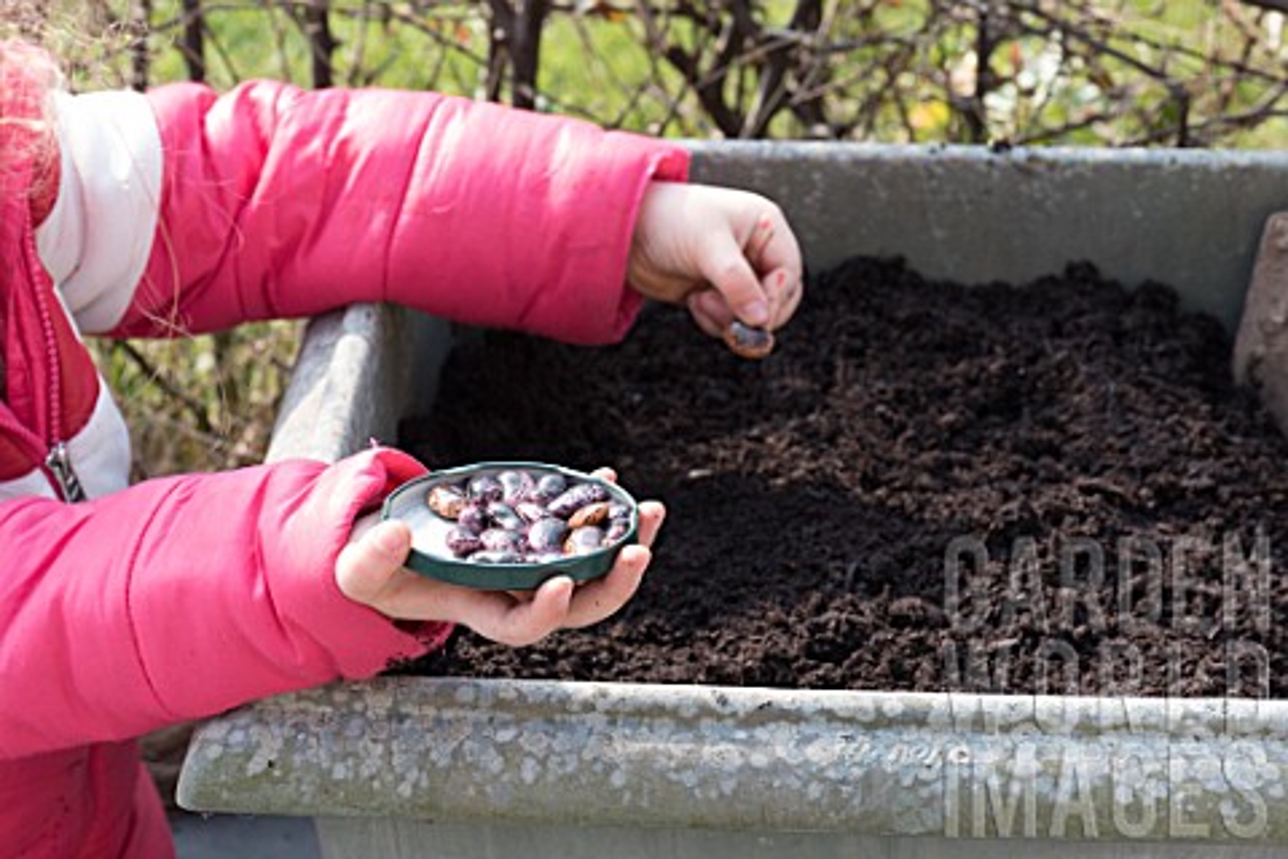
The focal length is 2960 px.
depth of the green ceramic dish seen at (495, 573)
Depth: 1.11 metres.
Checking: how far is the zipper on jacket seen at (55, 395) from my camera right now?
Estimated at 1.33 metres.
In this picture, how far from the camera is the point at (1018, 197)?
Roughly 1.57 metres from the viewpoint.
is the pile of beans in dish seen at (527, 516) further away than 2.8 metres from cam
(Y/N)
N
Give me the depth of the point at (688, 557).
It's about 1.37 metres away.
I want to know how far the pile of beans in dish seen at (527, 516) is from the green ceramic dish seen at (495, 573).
That's roughly 0.05 metres.
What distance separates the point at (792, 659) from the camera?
It's 1.26 metres away.
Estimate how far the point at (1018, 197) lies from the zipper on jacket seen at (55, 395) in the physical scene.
Around 0.53 metres.
